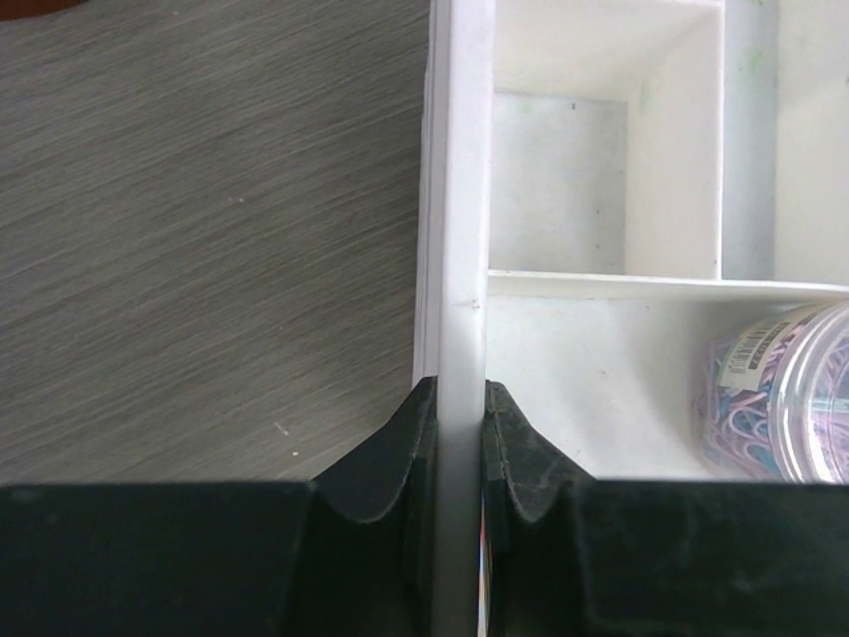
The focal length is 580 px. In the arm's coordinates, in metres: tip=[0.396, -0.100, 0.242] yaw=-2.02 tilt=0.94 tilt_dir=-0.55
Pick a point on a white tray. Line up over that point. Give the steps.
White tray: at (711, 162)
Spot straight below the gripper: (408, 368)
Error right in the picture ~ 0.078 m
Error up in the picture ~ 0.066 m
Picture right, in the arm's axes = (cos(yaw), sin(yaw)) = (cos(-2.02), sin(-2.02)) = (-0.434, -0.901)
Picture up, in the arm's axes = (-sin(yaw), cos(yaw)) = (0.901, -0.434)
Move = error right * picture right + error up * picture up = 0.078 * (-0.434, -0.901) + 0.066 * (0.901, -0.434) = (0.026, -0.099) m
New position = tip + move = (0.396, -0.100) + (0.026, -0.099) = (0.422, -0.199) m
Length of the move = sqrt(0.026**2 + (-0.099)**2) = 0.102 m
Lined up already (within 0.02 m)? 0.102 >= 0.02, so no
